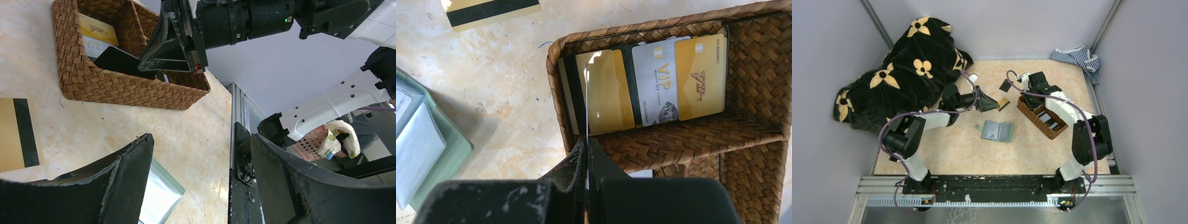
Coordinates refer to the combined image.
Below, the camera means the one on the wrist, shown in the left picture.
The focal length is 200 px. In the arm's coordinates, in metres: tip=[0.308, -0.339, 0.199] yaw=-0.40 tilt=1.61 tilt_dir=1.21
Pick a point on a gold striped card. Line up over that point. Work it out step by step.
Gold striped card: pixel (14, 135)
Going straight down, the gripper lands at: (102, 203)
Error right in the image ≈ -0.117 m
Error up in the image ≈ 0.042 m
Image right, in the arm's axes = (cos(yaw), sin(yaw)) = (cos(-0.40), sin(-0.40)) = (0.921, -0.389)
Image up, in the arm's axes = (-sin(yaw), cos(yaw)) = (0.389, 0.921)
Move = error right × image right + error up × image up = -0.117 × (0.921, -0.389) + 0.042 × (0.389, 0.921) = (-0.091, 0.084) m
New position = tip + move = (0.308, -0.339) + (-0.091, 0.084) = (0.217, -0.255) m
Distance to move = √((-0.091)² + 0.084²) = 0.124 m
Lined up before moving (within 0.02 m)? 0.124 ≥ 0.02, so no
